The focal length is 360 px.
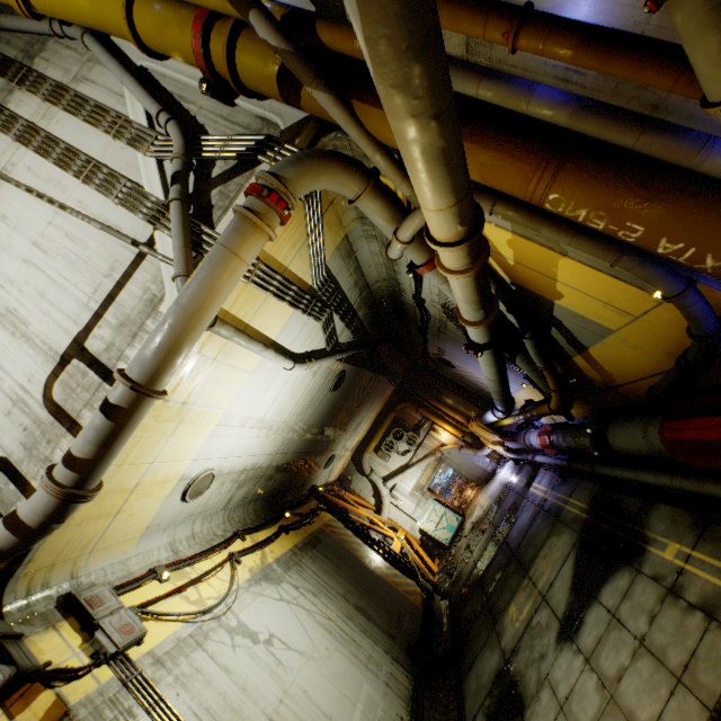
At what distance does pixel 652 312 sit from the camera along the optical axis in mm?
4844

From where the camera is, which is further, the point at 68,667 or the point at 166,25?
the point at 166,25

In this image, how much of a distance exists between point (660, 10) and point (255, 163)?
4.74m

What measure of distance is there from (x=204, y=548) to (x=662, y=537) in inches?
353

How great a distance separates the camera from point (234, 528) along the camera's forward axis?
10078mm

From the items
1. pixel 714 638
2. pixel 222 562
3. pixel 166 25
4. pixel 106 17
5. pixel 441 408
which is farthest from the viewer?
pixel 441 408

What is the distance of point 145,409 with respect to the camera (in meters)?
4.56

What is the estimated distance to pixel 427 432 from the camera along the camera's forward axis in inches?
849

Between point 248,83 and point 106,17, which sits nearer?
point 248,83

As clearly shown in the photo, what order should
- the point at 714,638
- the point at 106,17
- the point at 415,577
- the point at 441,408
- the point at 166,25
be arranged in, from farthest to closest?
1. the point at 441,408
2. the point at 415,577
3. the point at 106,17
4. the point at 166,25
5. the point at 714,638

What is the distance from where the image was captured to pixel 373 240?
8.13m

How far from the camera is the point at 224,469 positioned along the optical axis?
8.57 m

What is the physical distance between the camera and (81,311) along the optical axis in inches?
217

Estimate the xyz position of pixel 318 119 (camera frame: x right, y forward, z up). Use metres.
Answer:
(-0.63, 5.36, 3.58)

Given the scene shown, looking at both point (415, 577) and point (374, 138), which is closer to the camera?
point (374, 138)

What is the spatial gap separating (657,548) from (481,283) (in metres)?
4.68

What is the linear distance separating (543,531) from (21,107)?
14.7 m

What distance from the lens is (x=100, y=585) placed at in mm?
5848

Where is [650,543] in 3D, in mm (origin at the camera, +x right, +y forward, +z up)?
(4369, 5430, -2757)

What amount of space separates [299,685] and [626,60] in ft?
31.5

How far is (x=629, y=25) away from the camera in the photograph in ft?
9.12

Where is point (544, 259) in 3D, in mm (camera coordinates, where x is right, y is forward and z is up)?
(2650, 5188, 1451)

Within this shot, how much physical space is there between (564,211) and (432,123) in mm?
2026
